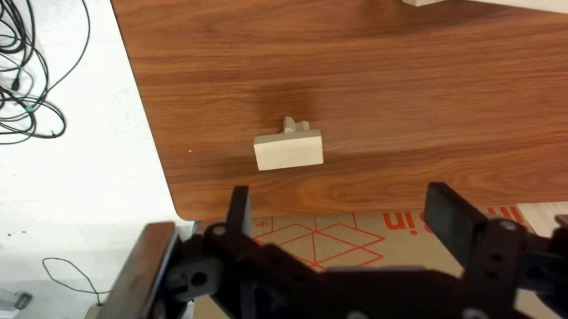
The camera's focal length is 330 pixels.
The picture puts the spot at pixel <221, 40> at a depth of 27.5 cm.
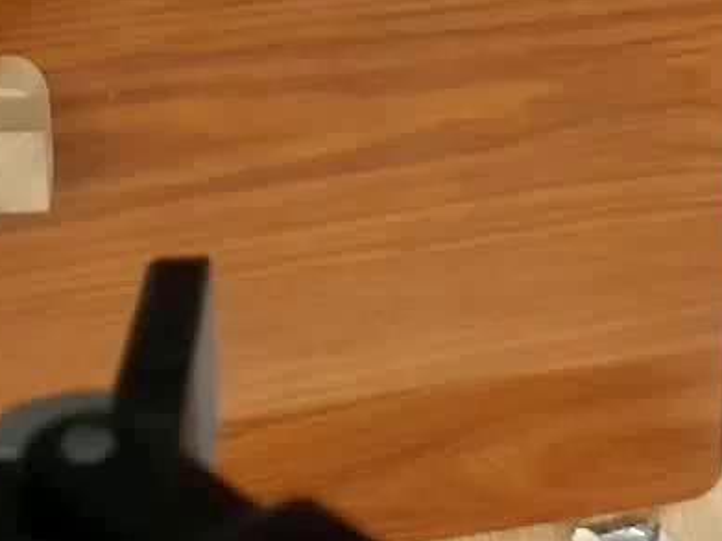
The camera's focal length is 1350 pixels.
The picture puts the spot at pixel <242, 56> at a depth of 48.0 cm.
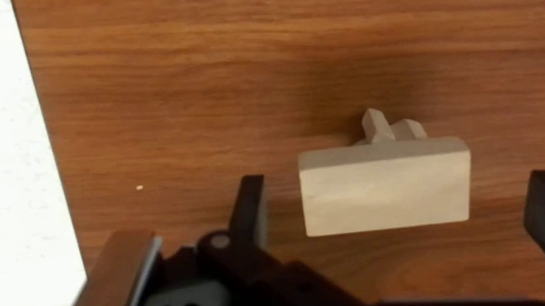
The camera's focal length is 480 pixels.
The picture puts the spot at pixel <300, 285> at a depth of 9.1 cm.
